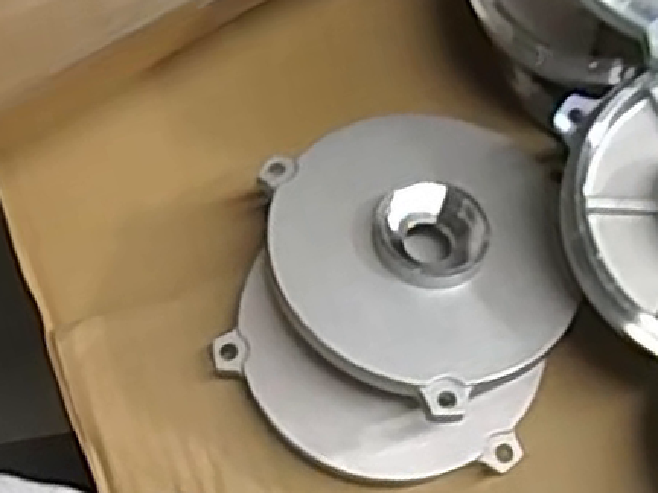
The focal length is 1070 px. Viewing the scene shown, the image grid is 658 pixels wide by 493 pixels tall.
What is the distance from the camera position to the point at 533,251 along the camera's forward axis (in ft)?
1.263

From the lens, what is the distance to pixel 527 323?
0.369 metres

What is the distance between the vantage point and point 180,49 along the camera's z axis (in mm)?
459

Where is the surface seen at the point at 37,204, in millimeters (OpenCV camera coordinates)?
(-113, -16, 427)

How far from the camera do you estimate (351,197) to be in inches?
15.21

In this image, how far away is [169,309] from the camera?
41.6cm

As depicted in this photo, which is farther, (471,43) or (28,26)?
(471,43)

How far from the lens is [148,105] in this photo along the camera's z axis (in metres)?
0.449

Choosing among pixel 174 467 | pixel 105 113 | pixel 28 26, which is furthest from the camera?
pixel 105 113

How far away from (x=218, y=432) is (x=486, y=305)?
0.112m

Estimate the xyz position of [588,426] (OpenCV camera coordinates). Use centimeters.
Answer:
(9.9, 6.9, 40.1)

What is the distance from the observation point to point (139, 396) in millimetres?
408

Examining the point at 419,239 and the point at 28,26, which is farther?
the point at 419,239

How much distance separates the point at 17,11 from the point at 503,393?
0.205m

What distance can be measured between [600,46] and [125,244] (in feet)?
0.640

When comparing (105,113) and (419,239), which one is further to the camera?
(105,113)

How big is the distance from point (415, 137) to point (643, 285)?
103mm

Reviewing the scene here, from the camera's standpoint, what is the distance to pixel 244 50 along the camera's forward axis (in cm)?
46.3

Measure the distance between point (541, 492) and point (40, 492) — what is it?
0.180 metres

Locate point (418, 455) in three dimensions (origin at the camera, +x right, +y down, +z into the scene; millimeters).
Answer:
(32, 75, 379)

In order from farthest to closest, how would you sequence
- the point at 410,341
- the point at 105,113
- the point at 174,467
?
the point at 105,113 > the point at 174,467 > the point at 410,341

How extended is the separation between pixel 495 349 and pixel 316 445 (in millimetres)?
74

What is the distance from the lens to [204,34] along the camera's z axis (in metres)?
0.463
